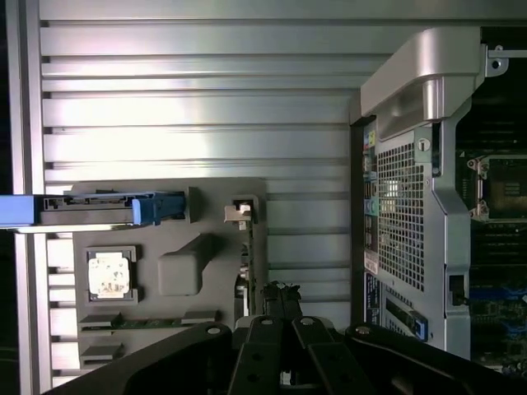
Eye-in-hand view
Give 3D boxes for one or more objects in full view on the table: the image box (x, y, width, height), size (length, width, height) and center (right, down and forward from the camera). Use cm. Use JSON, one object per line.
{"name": "silver computer case", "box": [361, 27, 146, 331], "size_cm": [24.1, 5.8, 16.7], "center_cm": [13.0, 1.2, 28.8]}

